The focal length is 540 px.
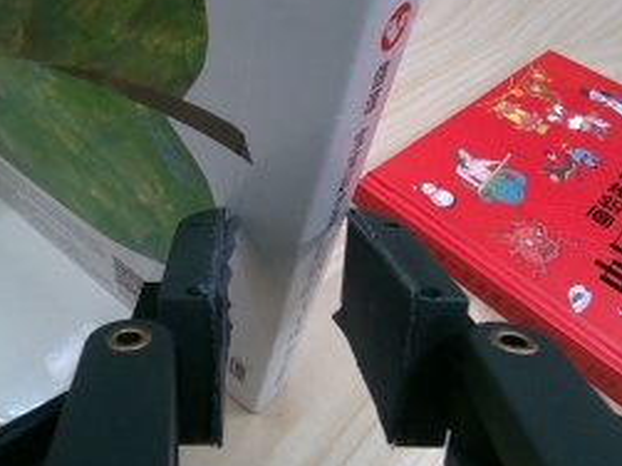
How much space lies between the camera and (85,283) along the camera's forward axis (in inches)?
6.62

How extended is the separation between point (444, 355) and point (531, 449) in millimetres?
21

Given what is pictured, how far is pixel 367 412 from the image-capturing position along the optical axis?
0.533ft

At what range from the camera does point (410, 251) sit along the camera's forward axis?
3.38 inches

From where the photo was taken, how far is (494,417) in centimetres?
6.4

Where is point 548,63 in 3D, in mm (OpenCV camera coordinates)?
(126, -92, 305)

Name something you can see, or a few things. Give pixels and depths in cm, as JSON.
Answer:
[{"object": "white hardcover book", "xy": [298, 107], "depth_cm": 6.9}]

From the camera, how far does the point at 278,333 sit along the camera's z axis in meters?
0.105

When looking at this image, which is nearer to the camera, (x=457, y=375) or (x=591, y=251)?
(x=457, y=375)

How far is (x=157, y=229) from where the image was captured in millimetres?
112

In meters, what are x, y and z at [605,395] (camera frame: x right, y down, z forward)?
(0.092, 0.051, 0.184)

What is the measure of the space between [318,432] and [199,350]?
3.74 inches

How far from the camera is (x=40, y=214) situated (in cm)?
16.5

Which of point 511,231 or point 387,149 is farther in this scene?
point 387,149

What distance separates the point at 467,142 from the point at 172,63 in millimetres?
187

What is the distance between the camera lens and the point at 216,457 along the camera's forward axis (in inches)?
5.70

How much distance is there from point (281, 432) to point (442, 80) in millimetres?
212

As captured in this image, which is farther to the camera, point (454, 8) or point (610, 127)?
point (454, 8)
